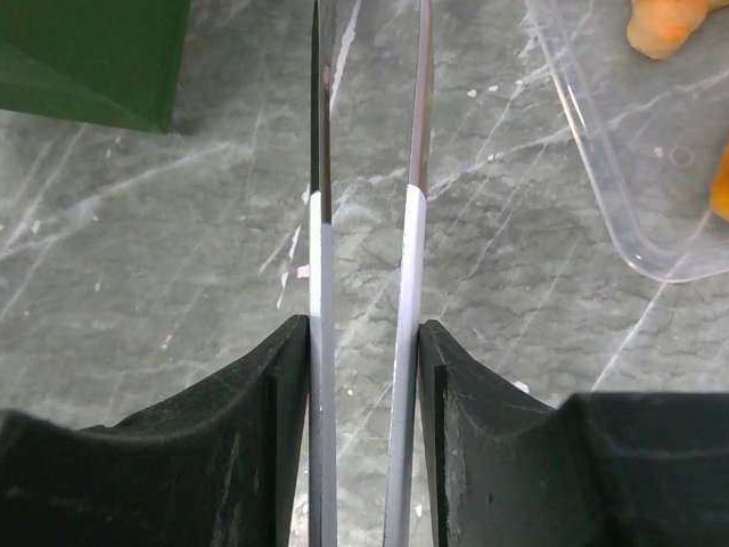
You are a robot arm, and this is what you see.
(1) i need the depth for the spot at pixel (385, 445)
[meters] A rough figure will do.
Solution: Approx. 0.22m
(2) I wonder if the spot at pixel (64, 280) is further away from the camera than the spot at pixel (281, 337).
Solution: Yes
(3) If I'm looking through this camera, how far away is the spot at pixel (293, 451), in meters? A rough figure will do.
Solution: Approx. 0.12m
